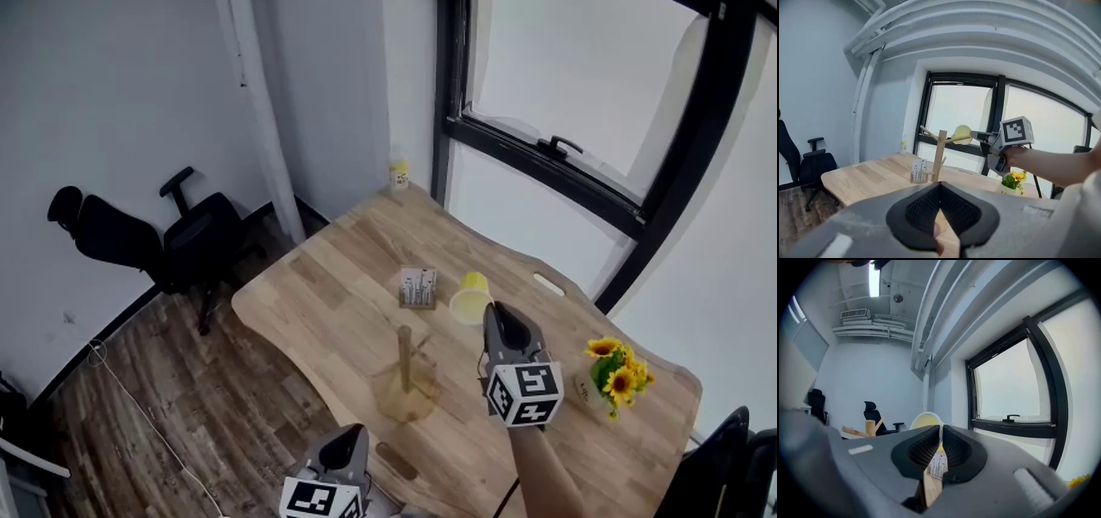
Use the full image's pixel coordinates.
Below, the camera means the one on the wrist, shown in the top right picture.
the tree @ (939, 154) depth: 24 cm
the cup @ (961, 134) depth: 33 cm
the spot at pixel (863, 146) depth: 124 cm
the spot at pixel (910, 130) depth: 106 cm
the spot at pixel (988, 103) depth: 100 cm
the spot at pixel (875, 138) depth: 113 cm
